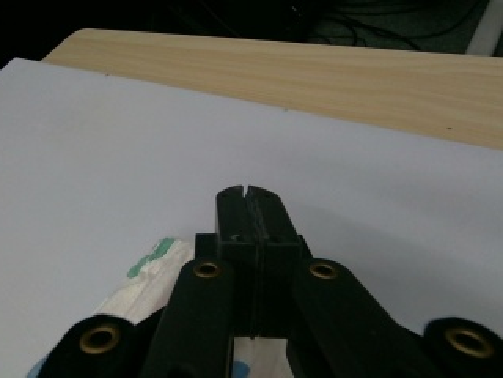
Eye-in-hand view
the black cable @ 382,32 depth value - 1222mm
